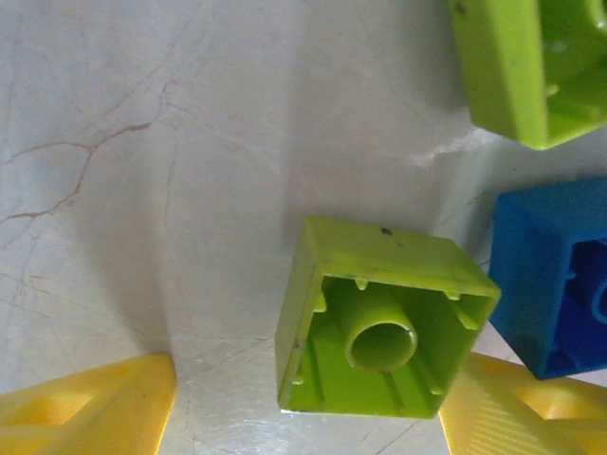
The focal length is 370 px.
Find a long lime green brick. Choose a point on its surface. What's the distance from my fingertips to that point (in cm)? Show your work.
Where the fingertips would meet: at (301, 369), depth ≈ 9.3 cm
Long lime green brick: at (386, 308), depth ≈ 6.5 cm
Ahead = object depth − fingertip depth = 6.5 − 9.3 = -2.8 cm
Right of the fingertips ≈ 1.5 cm
Down from the fingertips ≈ -2.1 cm
Straight-line distance = √(ahead² + right² + down²) = √((-2.8)² + 1.5² + (-2.1)²) = 3.8 cm
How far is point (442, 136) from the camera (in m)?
0.072
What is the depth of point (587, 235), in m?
0.058
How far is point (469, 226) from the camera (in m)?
0.081
